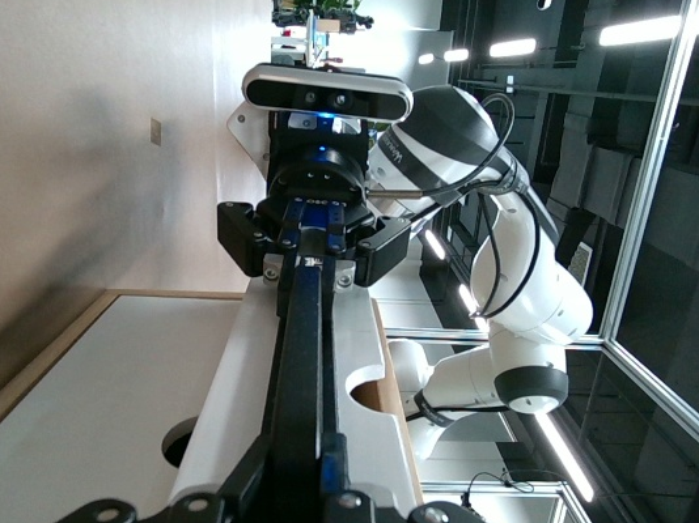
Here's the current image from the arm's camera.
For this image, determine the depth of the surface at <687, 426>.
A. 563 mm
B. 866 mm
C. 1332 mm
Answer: C
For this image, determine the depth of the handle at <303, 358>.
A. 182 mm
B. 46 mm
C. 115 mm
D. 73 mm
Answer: A
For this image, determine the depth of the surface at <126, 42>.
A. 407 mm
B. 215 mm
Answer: A
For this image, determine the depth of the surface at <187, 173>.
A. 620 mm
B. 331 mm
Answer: A
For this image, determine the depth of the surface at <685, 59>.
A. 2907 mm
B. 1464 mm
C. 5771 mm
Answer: B
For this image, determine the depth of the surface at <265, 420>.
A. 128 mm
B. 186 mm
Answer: B
